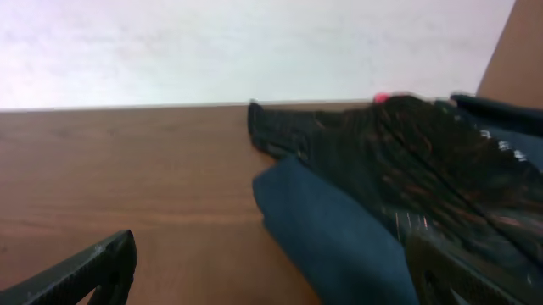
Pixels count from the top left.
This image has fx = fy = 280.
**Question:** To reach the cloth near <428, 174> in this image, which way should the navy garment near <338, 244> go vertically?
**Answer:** up

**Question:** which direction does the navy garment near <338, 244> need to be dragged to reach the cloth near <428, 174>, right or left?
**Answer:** right

